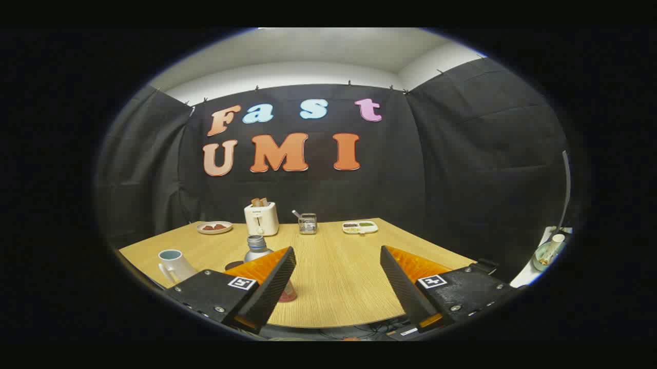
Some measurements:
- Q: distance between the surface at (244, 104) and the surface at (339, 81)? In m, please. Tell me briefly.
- Estimated: 0.833m.
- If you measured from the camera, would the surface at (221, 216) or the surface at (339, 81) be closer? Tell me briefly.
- the surface at (221, 216)
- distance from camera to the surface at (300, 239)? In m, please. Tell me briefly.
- Around 0.705m.
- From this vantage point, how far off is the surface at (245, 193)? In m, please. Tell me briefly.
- 1.005m, roughly.
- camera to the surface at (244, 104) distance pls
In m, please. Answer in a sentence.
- That's 1.008m.
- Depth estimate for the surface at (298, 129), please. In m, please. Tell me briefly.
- 1.038m, roughly.
